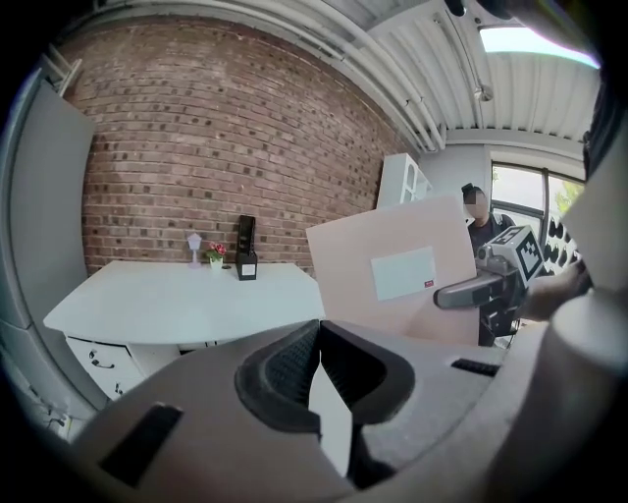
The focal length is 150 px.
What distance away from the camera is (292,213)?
1031 millimetres

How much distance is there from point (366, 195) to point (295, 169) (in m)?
0.800

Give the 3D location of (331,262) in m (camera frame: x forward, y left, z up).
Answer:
(0.206, -0.022, -0.018)

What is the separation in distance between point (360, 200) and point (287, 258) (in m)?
0.897

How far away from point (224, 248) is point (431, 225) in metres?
0.885

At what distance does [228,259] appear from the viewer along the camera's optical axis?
2.815 ft

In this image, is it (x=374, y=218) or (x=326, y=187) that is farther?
(x=326, y=187)

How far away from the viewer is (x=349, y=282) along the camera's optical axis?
0.198 metres

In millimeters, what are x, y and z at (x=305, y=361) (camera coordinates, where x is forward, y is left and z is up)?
(80, 6, -69)

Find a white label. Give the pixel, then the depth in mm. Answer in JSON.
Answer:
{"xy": [402, 273], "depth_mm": 178}

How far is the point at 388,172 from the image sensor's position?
132.4cm

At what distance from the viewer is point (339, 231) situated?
20.1 cm

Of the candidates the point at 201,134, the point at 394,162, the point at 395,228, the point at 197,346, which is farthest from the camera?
the point at 394,162

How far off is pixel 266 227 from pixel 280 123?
71.2cm

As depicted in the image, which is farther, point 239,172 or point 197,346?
point 239,172

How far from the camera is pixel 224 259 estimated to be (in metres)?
0.844

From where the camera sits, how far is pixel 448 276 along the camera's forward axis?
0.526 ft

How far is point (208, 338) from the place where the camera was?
0.330 metres
